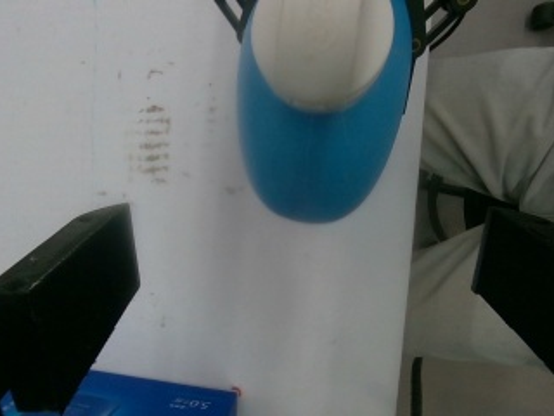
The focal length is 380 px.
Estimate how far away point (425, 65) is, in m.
0.312
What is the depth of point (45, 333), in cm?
6.4
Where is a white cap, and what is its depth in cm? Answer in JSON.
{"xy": [321, 39], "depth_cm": 8.0}
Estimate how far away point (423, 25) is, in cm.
14.6
